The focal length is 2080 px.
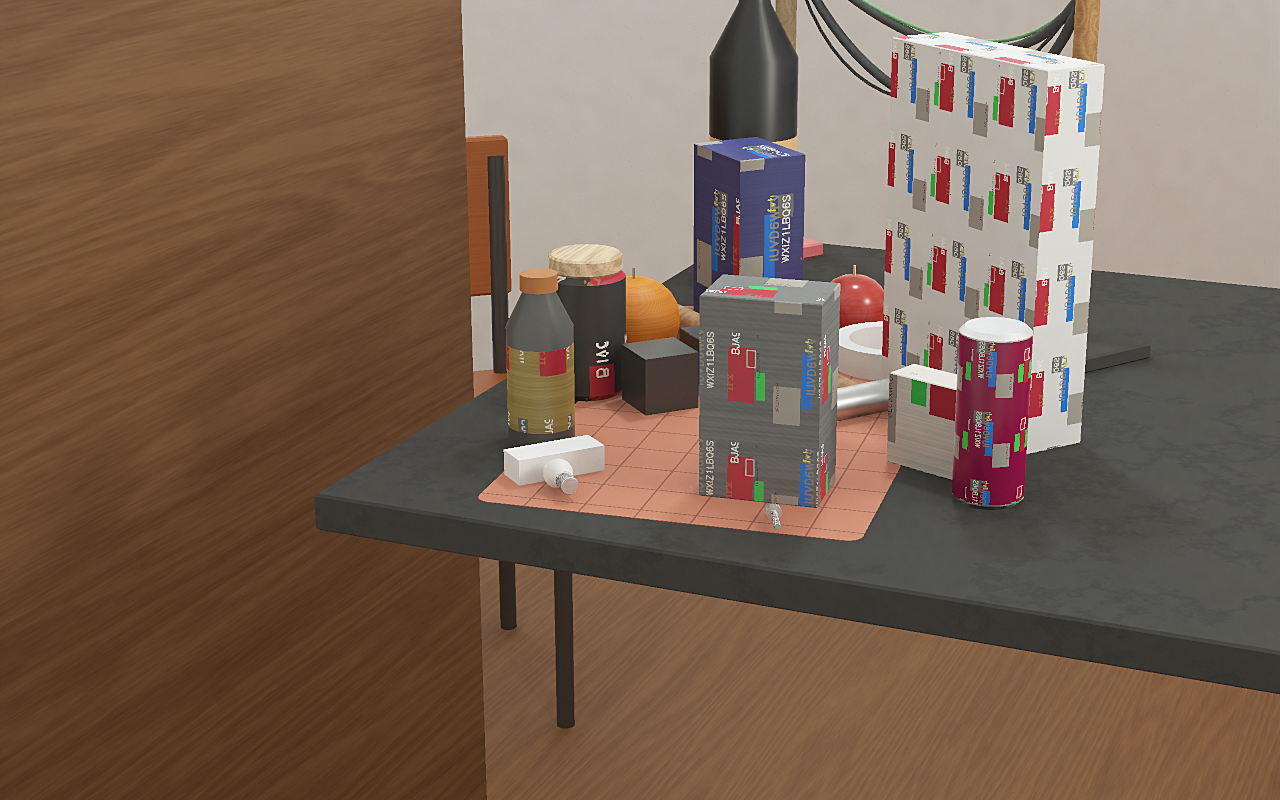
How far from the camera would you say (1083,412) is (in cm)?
173.1

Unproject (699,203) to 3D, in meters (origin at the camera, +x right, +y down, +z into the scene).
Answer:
(0.057, -0.187, 1.977)

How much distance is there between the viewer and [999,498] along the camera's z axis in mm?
1515

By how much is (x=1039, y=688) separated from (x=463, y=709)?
3.665ft

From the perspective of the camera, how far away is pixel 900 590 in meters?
1.385

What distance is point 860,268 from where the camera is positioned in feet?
7.160

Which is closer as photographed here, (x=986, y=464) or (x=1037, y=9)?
(x=986, y=464)

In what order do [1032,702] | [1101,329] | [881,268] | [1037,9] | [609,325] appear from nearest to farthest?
[609,325] < [1101,329] < [881,268] < [1032,702] < [1037,9]

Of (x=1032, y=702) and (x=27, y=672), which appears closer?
(x=27, y=672)

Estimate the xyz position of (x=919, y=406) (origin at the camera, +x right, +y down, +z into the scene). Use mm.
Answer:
(213, 5, 1583)

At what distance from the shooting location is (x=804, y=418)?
1506mm

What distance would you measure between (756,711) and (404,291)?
3.869 feet

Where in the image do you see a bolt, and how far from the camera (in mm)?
(774,514), 1491 mm

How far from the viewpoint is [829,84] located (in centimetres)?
451.2

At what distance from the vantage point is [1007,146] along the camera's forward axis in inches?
62.67

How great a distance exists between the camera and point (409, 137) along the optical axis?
2.322 metres

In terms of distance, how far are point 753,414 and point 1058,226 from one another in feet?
0.932

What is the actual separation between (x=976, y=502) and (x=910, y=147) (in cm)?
33.6

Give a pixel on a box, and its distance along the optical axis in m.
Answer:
[993,210], 1.619 m
